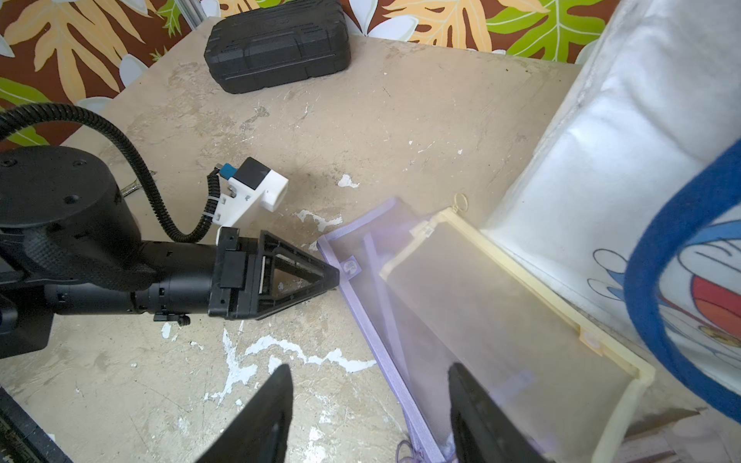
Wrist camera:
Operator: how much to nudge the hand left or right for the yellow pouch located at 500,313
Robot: 13.2 centimetres to the right
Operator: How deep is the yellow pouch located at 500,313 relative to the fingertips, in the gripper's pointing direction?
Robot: 14.0 centimetres
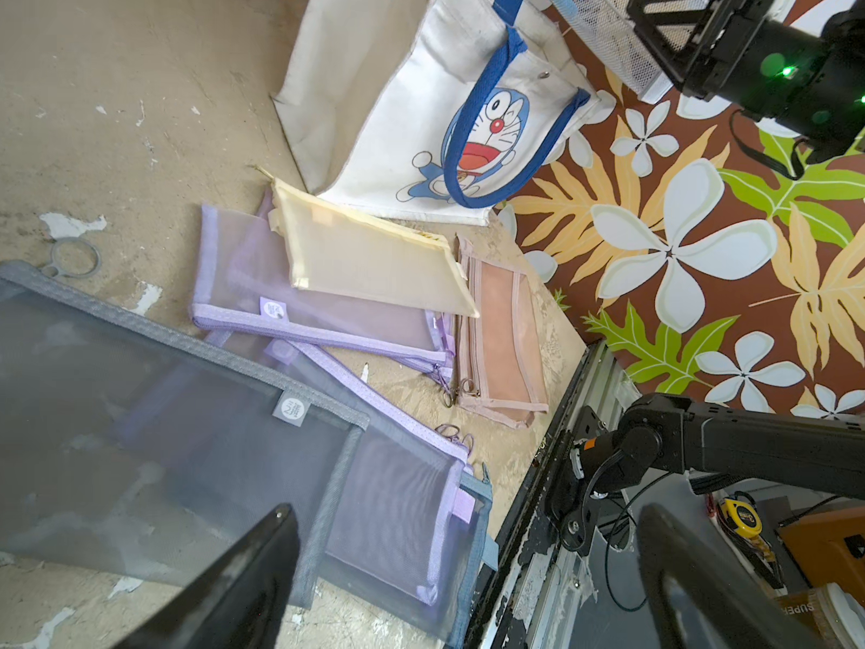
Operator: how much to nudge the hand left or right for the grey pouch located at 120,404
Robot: 20.4 centimetres to the left
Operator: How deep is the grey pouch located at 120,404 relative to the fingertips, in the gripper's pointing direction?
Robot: 10.7 centimetres
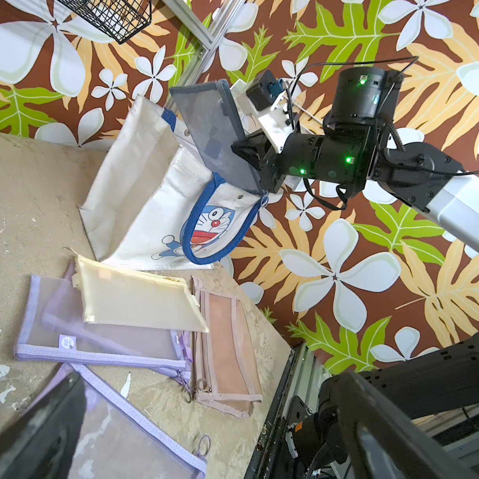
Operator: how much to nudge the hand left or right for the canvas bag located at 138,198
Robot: 11.9 centimetres to the left
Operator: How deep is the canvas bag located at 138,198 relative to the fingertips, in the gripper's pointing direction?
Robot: 35.0 centimetres
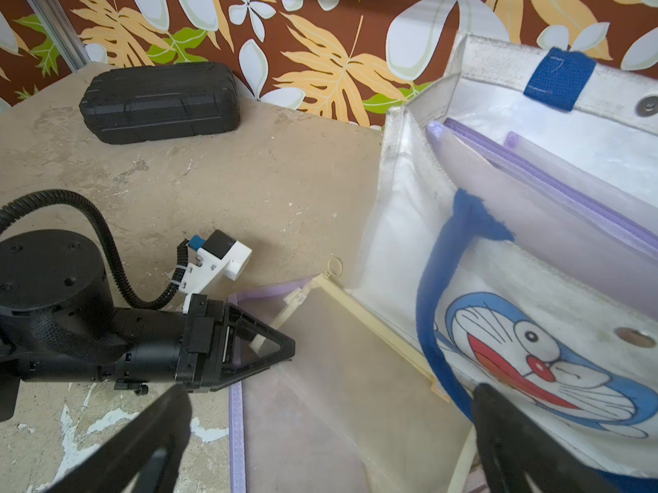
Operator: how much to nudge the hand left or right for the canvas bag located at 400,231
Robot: 5.4 centimetres to the right
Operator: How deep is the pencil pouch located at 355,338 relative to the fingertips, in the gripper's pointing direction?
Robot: 18.2 centimetres
